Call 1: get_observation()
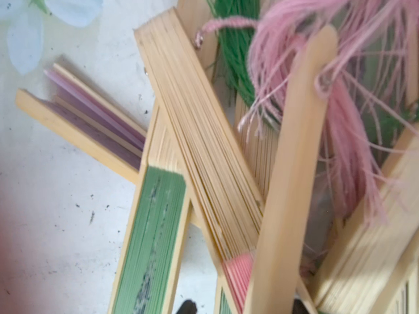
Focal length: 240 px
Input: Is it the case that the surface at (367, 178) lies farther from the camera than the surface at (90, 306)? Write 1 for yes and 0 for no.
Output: 0
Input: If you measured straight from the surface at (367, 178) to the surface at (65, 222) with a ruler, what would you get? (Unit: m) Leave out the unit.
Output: 0.21
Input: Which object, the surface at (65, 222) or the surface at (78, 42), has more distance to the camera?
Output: surface at (65, 222)
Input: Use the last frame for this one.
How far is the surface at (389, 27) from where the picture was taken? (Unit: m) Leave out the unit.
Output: 0.09
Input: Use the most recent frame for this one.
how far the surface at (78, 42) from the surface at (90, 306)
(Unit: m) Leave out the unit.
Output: 0.19
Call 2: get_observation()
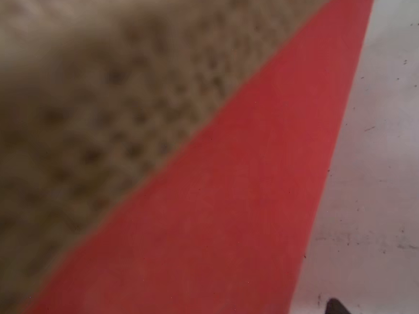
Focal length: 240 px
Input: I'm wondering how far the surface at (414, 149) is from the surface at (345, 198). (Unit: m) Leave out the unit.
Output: 0.05
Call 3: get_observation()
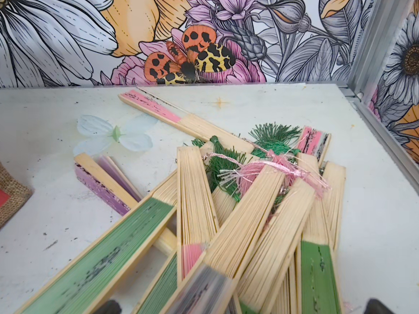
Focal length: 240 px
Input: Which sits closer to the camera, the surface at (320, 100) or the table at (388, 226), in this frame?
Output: table at (388, 226)
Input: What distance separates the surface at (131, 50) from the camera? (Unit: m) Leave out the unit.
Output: 0.42
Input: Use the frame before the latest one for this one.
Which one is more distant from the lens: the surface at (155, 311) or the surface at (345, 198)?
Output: surface at (345, 198)
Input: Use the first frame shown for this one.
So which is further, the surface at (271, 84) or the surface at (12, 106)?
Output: surface at (12, 106)
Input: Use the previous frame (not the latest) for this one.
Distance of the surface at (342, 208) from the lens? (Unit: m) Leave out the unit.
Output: 0.16
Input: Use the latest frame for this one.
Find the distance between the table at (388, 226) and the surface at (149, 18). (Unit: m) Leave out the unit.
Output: 0.40
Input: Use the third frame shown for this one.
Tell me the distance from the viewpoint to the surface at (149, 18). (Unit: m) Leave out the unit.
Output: 0.39
